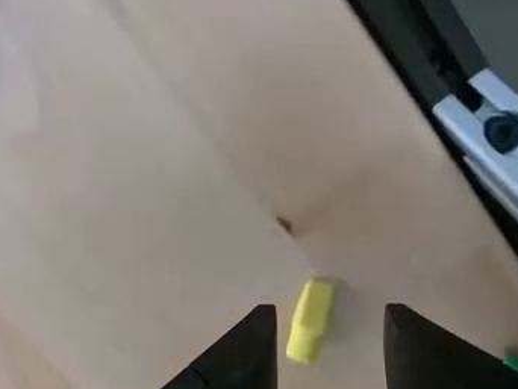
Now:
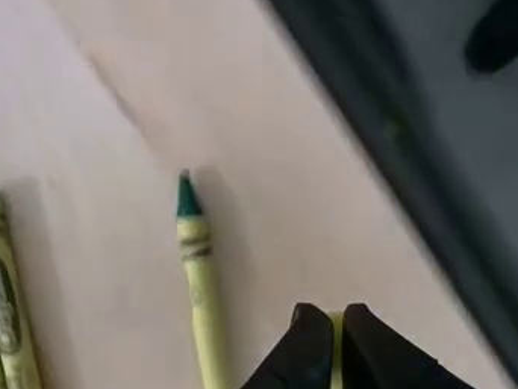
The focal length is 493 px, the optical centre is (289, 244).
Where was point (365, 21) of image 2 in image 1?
out of view
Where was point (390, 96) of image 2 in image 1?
out of view
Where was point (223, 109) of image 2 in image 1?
out of view
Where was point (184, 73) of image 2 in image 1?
out of view
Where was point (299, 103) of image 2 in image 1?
out of view
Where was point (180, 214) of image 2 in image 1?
out of view
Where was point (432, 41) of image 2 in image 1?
out of view
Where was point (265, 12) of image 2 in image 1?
out of view
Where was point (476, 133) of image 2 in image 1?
out of view
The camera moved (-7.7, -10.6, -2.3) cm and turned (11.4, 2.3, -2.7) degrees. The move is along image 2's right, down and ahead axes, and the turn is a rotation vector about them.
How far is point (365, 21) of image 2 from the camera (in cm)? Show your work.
Same point in image 1: out of view, so can't triangulate
Depth by eye: about 14.4 cm
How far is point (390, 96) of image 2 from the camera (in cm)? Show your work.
Same point in image 1: out of view, so can't triangulate
Depth by eye: about 14.7 cm
